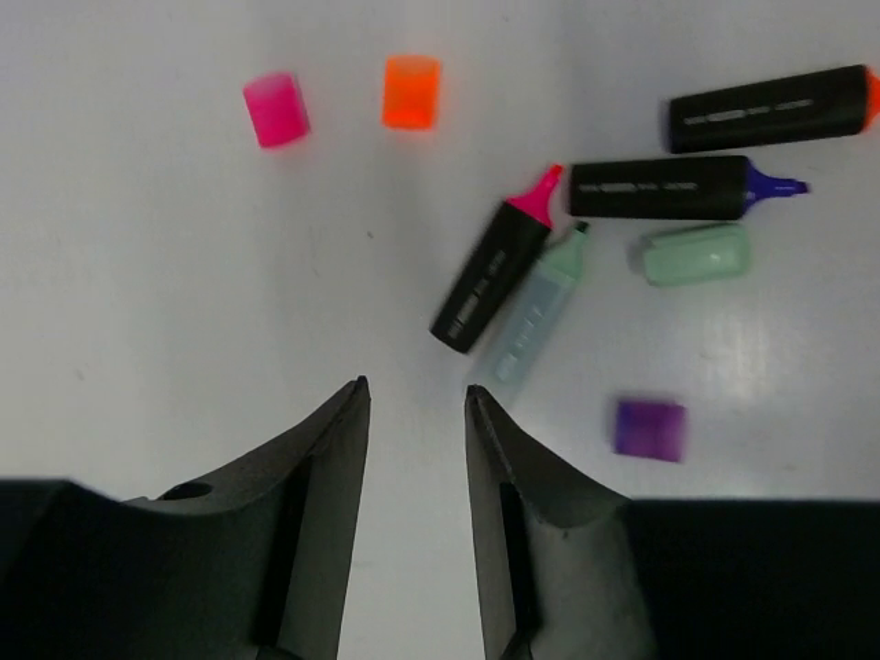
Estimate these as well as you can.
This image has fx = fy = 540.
### Wider than 60 mm? I mean the purple cap located at column 652, row 426.
No.

### Measure the width of the pink cap located at column 272, row 96 from the image.
Roughly 27 mm.

### I want to know how far the orange cap located at column 410, row 74 is from the camera.
Roughly 260 mm.

### Find the depth of the pink-tipped pen located at column 532, row 202.
Roughly 250 mm.

### Grasp planning: width of the orange cap located at column 410, row 74?
Roughly 26 mm.

